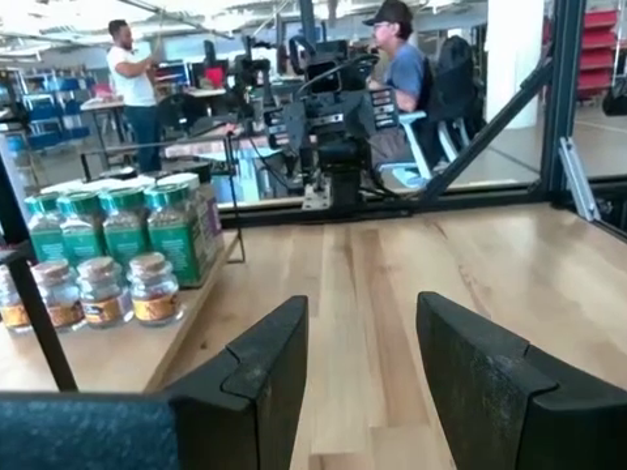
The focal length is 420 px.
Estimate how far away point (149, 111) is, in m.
3.148
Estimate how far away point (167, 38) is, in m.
3.508
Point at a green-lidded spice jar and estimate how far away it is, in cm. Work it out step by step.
Pixel: (174, 230)
Edge pixels: (165, 186), (185, 286)
Size in pixels = √((185 - 165)² + (286 - 186)²) = 102 px
Physical size ≈ 10.3 cm
Depth = focal length · physical size / size in pixels = 420 · 10.3 / 102 = 42.4 cm
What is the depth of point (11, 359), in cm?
35.5
